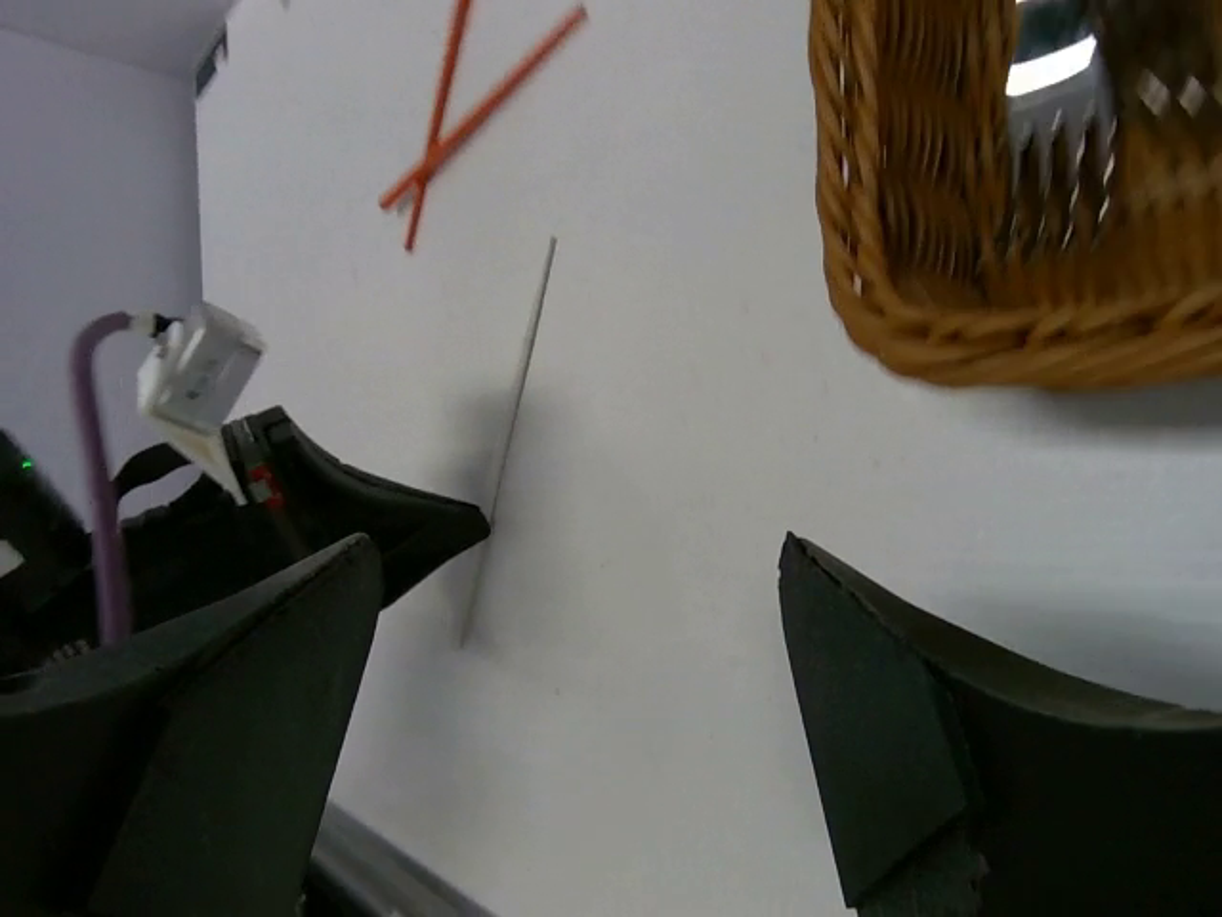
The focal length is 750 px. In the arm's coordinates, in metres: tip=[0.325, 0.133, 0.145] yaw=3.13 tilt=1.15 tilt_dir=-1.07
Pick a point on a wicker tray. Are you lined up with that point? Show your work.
Wicker tray: at (1117, 310)
Spot straight below the gripper: (895, 533)
Gap right in the image ≈ 0.076 m
Gap up in the image ≈ 0.047 m
Image right, in the arm's axes = (cos(yaw), sin(yaw)) = (cos(3.13), sin(3.13)) = (-1.000, 0.012)
Image up, in the arm's axes = (-sin(yaw), cos(yaw)) = (-0.012, -1.000)
Move = gap right × image right + gap up × image up = 0.076 × (-1.000, 0.012) + 0.047 × (-0.012, -1.000) = (-0.077, -0.046) m
Goal = tip + move = (0.325, 0.133) + (-0.077, -0.046) = (0.248, 0.087) m
Length of the move = √((-0.077)² + (-0.046)²) = 0.090 m
Lined up (within 0.02 m)? 0.090 ≥ 0.02, so no
